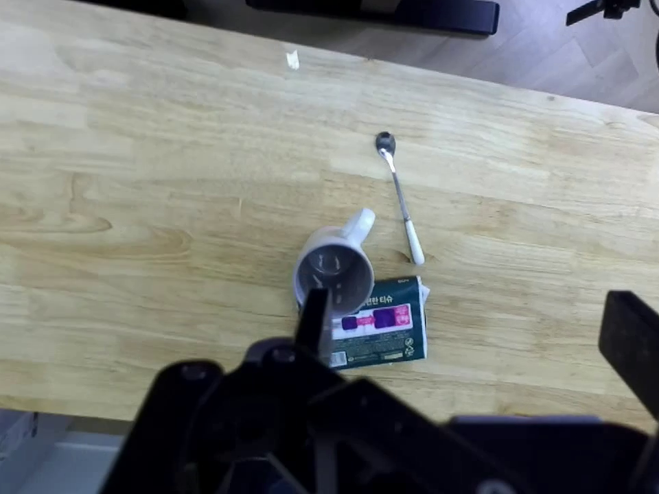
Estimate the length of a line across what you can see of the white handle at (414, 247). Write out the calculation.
Actual size ≈ 6.0 cm
Opposite edges: (408, 219), (419, 264)
Size in the image = sqrt((419 - 408)^2 + (264 - 219)^2) = 46 px
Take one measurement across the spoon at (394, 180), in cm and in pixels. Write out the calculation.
Actual size ≈ 17.2 cm
Opposite edges: (382, 131), (415, 263)
Size in the image = sqrt((415 - 382)^2 + (263 - 131)^2) = 136 px
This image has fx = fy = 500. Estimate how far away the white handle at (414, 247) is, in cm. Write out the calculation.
Depth = focal length * actual size / size in the image = 500 * 6.0 / 46 = 65.2 cm
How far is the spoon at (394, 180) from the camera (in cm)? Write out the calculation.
Depth = focal length * actual size / size in the image = 500 * 17.2 / 136 = 63.2 cm
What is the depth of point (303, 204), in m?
0.628
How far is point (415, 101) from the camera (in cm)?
61.1
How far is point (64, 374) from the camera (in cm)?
65.3
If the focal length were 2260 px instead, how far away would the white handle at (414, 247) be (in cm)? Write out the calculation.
Depth = focal length * actual size / size in the image = 2260 * 6.0 / 46 = 294.8 cm
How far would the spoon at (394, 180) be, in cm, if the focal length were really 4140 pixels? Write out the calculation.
Depth = focal length * actual size / size in the image = 4140 * 17.2 / 136 = 523.6 cm
